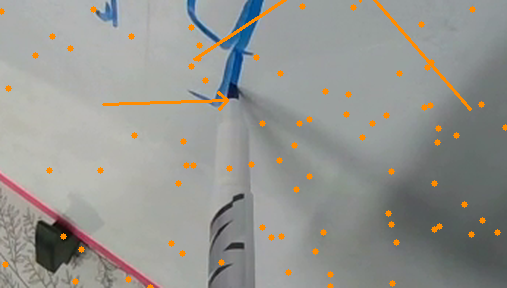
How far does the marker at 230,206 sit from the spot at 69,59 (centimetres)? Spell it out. eleven centimetres
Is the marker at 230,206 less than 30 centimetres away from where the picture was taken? yes
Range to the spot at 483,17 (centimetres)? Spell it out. twelve centimetres
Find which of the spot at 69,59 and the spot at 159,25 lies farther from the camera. the spot at 69,59
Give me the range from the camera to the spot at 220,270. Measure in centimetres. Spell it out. thirteen centimetres
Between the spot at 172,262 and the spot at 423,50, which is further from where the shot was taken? the spot at 172,262
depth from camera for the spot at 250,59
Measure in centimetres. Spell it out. sixteen centimetres
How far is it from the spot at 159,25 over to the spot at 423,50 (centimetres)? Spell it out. eight centimetres
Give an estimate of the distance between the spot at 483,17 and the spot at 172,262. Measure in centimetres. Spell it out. nineteen centimetres
